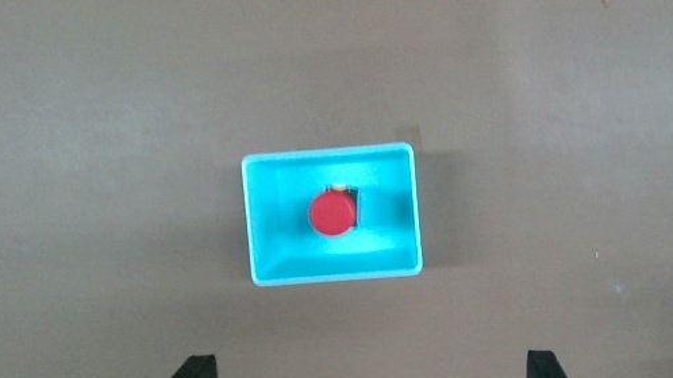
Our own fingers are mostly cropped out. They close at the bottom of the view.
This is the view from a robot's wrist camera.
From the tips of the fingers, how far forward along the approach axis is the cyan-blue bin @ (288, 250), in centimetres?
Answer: 34.0 centimetres
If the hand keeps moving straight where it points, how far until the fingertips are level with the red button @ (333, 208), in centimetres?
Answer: 26.5 centimetres
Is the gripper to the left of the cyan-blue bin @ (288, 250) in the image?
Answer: no
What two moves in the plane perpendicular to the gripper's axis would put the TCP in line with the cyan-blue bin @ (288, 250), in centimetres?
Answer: 10.6 centimetres left; 4.8 centimetres down
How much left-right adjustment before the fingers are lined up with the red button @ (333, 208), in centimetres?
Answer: 5.1 centimetres left
